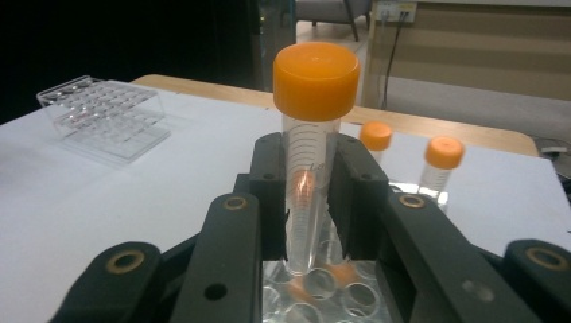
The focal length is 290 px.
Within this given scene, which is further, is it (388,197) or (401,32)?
(401,32)

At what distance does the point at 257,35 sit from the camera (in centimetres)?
158.0

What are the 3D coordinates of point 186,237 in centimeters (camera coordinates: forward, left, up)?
(29.0, 9.8, -7.6)

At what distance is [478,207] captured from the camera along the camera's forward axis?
30.4 centimetres

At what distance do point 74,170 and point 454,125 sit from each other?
0.564 metres

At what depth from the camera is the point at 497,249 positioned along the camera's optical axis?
0.866 ft

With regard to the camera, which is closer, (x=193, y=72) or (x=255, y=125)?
(x=255, y=125)

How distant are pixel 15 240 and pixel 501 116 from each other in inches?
87.55

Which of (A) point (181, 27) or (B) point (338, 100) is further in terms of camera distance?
(A) point (181, 27)

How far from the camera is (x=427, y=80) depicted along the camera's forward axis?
4.676ft

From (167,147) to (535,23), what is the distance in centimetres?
143.1

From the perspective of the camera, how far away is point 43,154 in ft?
1.380

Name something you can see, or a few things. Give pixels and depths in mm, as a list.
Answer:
- tube [306,182]: 88 mm

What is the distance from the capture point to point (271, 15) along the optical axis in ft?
5.502

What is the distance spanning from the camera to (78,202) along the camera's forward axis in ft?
1.102

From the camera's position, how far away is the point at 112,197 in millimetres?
341

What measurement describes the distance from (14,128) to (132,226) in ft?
1.204

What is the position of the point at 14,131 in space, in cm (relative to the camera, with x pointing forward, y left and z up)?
(47.7, 44.4, 5.0)
